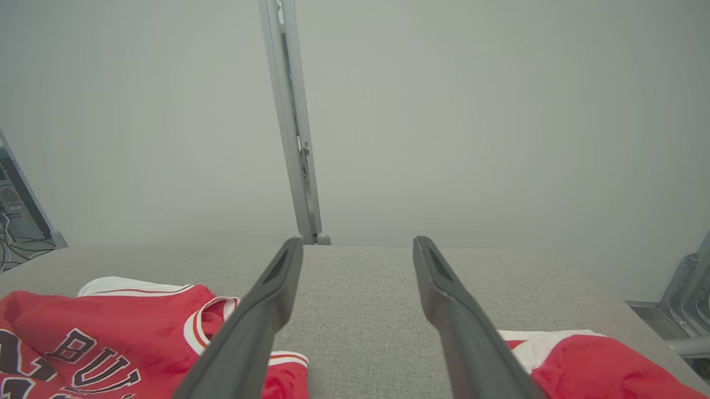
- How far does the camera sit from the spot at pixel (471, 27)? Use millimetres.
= 536
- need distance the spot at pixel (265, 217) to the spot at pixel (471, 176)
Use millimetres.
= 571
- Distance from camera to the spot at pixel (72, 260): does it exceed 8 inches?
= yes
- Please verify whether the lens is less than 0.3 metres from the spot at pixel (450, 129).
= no
